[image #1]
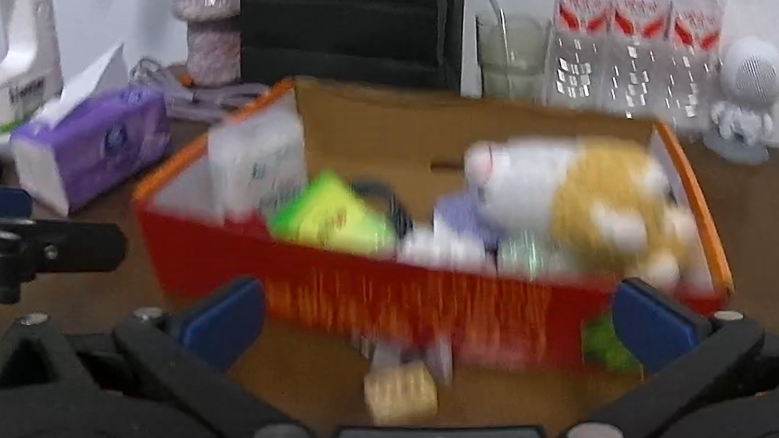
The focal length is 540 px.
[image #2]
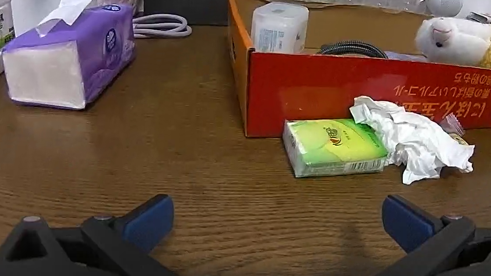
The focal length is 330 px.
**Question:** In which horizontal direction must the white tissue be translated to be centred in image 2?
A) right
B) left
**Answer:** B) left

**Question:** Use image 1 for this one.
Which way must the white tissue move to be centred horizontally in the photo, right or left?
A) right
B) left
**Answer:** A) right

